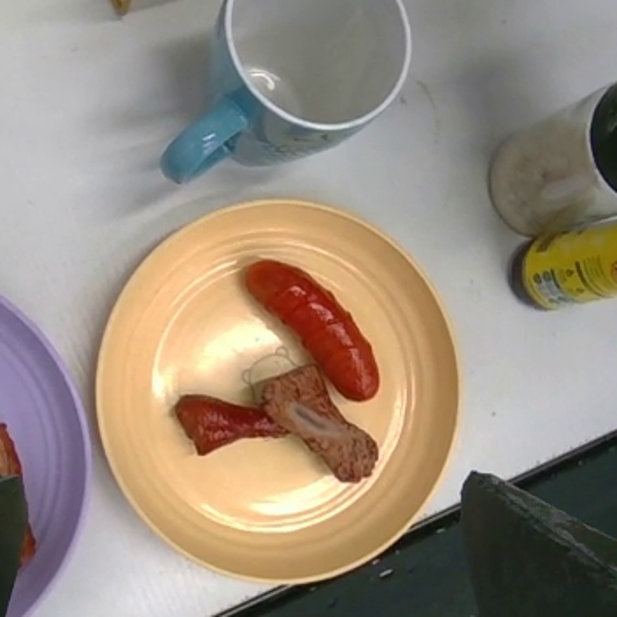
[request] Is the yellow plate at pixel (249, 507) narrower than 40 centimetres or not? Answer yes or no.
[reply] yes
[request] In the photo, compared with the blue mug, is the yellow plate at pixel (249, 507) down or up?
[reply] down
